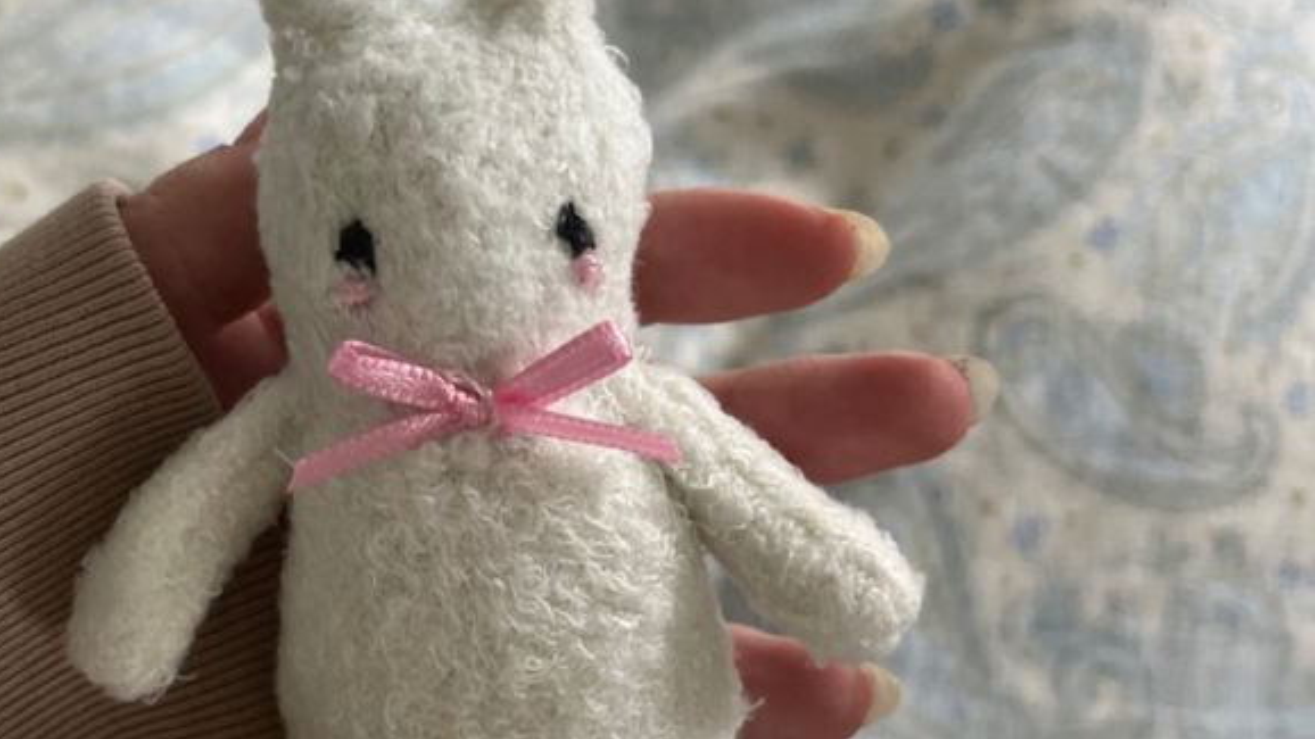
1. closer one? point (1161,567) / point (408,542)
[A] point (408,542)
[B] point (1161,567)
A
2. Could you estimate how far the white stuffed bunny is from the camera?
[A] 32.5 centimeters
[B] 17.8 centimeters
A
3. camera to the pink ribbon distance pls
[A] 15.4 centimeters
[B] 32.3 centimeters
B
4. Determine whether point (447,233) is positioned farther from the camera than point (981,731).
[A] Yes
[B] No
B
